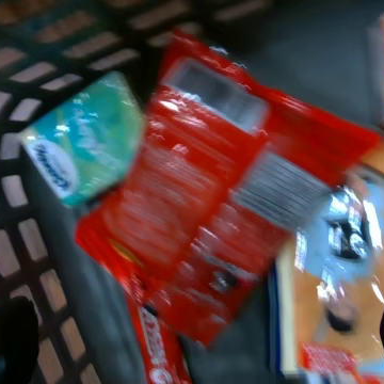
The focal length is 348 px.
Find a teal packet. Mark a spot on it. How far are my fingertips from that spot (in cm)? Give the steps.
Where the fingertips would meet: pixel (206, 315), depth ~ 9.5 cm
Teal packet: pixel (85, 149), depth ~ 19.3 cm
Forward = object depth - fingertip depth = 19.3 - 9.5 = 9.8 cm
Right of the fingertips ~ -6.8 cm
Down from the fingertips ~ -5.8 cm
Distance = sqrt(forward**2 + right**2 + down**2) = sqrt(9.8**2 + (-6.8)**2 + (-5.8)**2) = 13.3 cm
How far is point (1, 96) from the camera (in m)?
0.186
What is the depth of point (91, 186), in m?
0.200
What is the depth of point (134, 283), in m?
0.193
